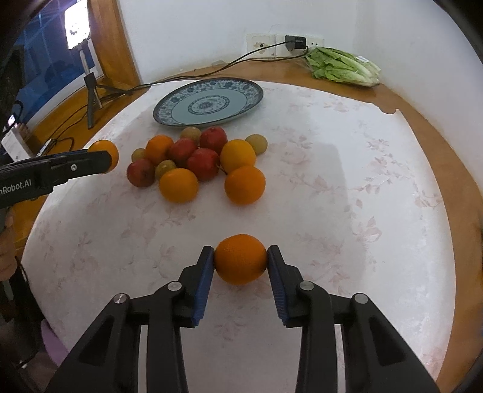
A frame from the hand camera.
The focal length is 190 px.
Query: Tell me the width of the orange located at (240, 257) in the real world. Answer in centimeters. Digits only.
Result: 3.4
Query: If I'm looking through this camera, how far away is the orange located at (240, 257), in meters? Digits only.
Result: 0.108
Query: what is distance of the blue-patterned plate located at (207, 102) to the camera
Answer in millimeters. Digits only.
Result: 270
